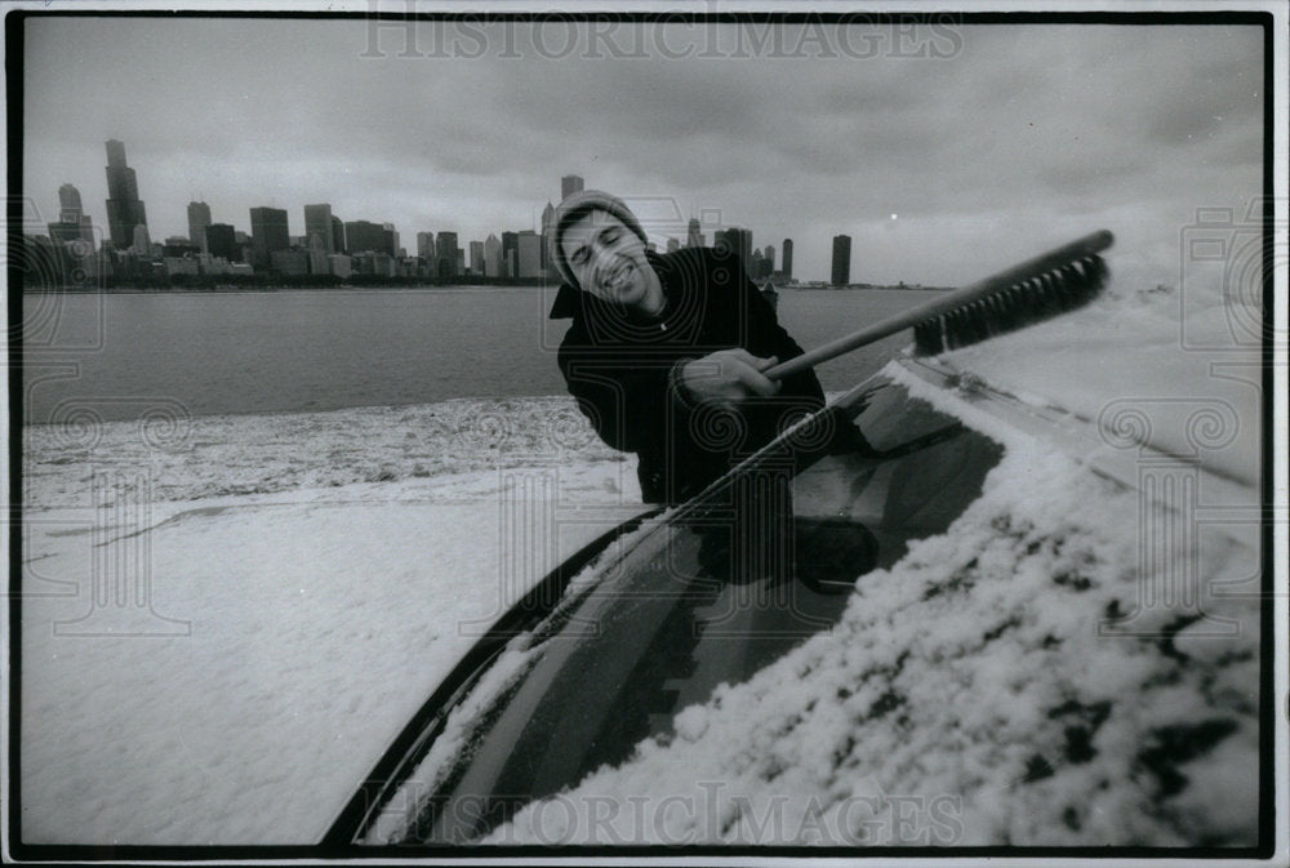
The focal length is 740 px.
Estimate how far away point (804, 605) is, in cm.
101.7
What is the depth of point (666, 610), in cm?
104.9
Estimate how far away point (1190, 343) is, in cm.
104.3
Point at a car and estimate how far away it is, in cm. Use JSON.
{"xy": [854, 659], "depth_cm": 94.3}
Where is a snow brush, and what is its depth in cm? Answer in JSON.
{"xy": [984, 305], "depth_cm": 109.2}
